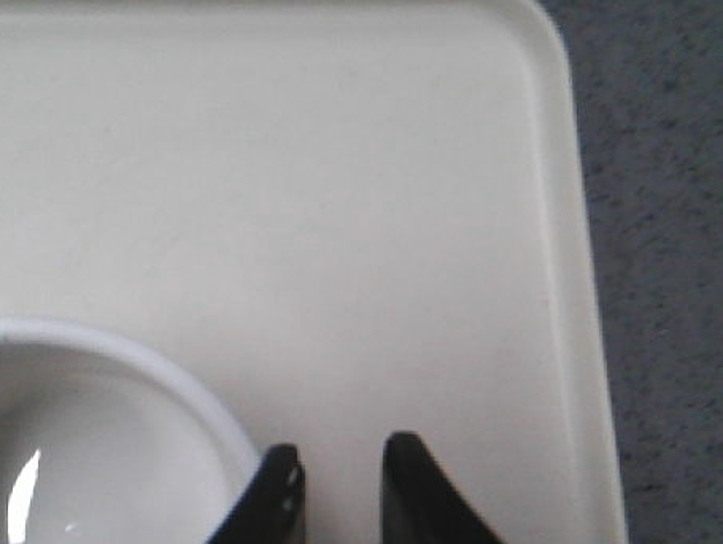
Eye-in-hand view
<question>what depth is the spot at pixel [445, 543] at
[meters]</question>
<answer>It's roughly 0.083 m from the lens.</answer>
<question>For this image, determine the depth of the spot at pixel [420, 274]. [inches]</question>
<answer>Looks like 9.6 in.</answer>
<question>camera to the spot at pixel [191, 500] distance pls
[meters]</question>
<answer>Roughly 0.218 m from the viewpoint.</answer>
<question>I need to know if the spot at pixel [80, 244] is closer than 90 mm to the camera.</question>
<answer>No</answer>
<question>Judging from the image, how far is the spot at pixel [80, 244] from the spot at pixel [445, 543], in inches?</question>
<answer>Best guess: 6.8 in.</answer>
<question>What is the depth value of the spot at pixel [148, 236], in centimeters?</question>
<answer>Maybe 22.9 cm.</answer>
